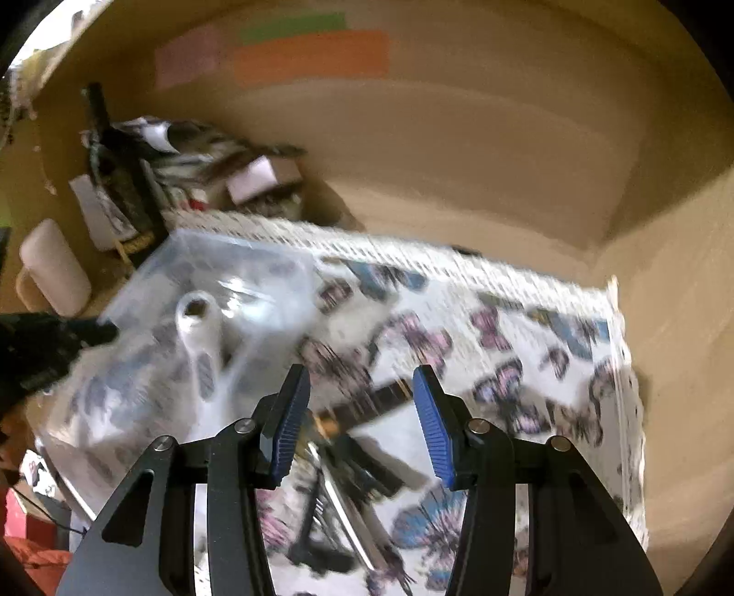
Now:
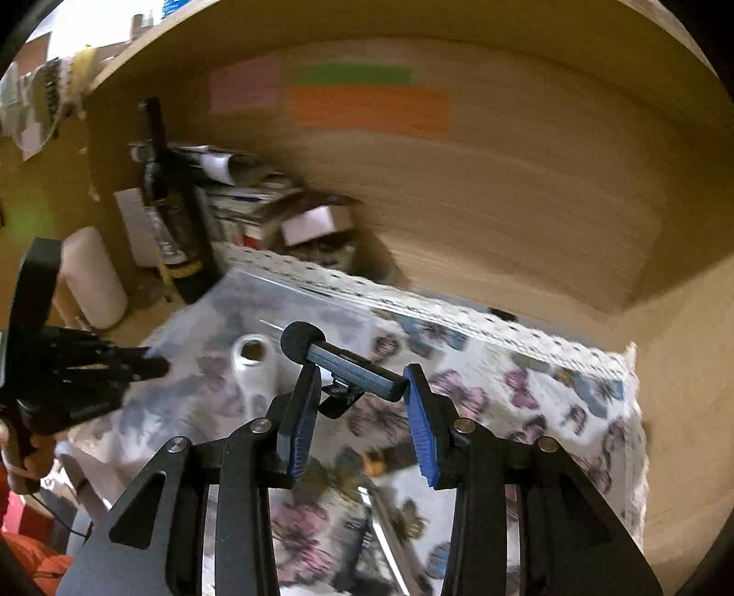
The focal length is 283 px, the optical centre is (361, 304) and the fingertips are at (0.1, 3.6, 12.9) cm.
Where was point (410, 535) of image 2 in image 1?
[370, 498]
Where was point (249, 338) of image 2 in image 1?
[192, 296]
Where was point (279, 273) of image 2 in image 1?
[228, 232]
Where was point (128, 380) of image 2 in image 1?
[77, 348]
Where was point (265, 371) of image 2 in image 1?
[208, 329]
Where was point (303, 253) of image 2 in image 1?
[250, 210]
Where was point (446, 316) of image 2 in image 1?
[403, 258]
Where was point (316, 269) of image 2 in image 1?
[264, 223]
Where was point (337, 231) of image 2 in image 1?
[283, 183]
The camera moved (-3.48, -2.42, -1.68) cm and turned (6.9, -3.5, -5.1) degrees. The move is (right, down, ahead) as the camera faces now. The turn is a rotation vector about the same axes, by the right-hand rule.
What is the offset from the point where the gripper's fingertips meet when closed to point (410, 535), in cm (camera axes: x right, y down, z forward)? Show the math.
Same point in image 1: (370, 498)
Lens distortion: too large to triangulate
Estimated depth ~ 16.3 cm
Right of the camera ~ 3.9 cm
Down from the camera ~ 18.1 cm
From the fingertips = (right, down, depth) - fingertips = (3.9, 18.1, 16.3) - (0.1, 3.6, 12.9) = (3.8, 14.5, 3.4) cm
Between the fingers? no
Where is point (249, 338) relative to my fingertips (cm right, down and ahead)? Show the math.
Same point in image 1: (192, 296)
Lens distortion: too large to triangulate
Estimated depth ~ 25.7 cm
Right of the camera ~ -10.8 cm
Down from the camera ~ 3.3 cm
From the fingertips = (right, down, depth) - fingertips = (-10.8, 3.3, 25.7) - (0.1, 3.6, 12.9) = (-10.9, -0.3, 12.8) cm
Between the fingers? no
